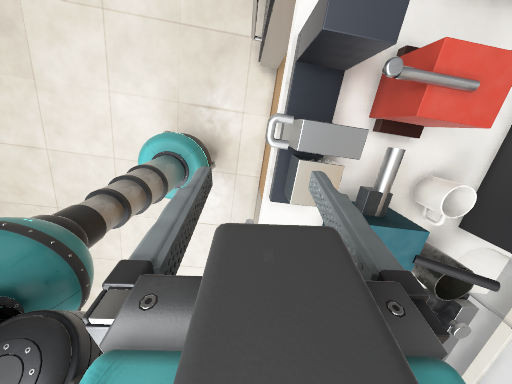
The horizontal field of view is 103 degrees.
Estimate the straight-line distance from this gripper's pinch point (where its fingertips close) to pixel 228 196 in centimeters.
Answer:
135.4

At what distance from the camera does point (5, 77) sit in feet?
3.929

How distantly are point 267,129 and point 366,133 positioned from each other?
0.526 feet

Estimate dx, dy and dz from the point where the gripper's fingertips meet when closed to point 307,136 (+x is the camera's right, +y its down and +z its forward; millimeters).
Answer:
(78, -77, 154)

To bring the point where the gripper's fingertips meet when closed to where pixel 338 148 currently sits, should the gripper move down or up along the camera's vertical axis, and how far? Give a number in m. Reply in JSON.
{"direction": "up", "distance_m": 0.059}

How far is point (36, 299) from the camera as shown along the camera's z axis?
27.7 centimetres

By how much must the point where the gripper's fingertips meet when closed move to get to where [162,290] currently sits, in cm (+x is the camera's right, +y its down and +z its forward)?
(-3.1, 4.0, -11.1)

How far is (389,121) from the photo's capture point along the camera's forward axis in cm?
48.0

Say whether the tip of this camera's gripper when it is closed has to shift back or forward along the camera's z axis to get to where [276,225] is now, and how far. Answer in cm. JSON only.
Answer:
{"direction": "back", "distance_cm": 11.8}

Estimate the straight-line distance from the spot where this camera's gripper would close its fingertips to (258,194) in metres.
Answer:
1.248

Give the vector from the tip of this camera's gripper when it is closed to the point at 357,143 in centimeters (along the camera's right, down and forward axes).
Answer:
(16.1, -6.7, 16.1)

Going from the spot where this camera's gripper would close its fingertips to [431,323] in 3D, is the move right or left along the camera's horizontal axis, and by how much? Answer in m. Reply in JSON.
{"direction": "right", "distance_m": 0.050}

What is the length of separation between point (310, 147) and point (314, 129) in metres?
0.028

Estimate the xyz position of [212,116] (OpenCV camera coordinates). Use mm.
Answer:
(-284, -493, 1319)

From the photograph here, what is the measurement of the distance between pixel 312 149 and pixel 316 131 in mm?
28

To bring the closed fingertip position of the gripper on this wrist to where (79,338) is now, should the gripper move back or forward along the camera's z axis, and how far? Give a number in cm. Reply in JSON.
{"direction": "forward", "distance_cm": 2.6}

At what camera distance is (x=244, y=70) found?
1.242 metres

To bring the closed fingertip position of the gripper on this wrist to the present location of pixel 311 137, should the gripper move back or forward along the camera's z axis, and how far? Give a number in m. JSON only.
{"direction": "forward", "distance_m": 0.155}

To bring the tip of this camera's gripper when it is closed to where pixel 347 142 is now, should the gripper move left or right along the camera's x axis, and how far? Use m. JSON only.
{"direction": "right", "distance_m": 0.144}

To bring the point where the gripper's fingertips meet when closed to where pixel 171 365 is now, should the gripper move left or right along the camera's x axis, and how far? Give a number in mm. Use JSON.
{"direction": "left", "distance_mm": 22}
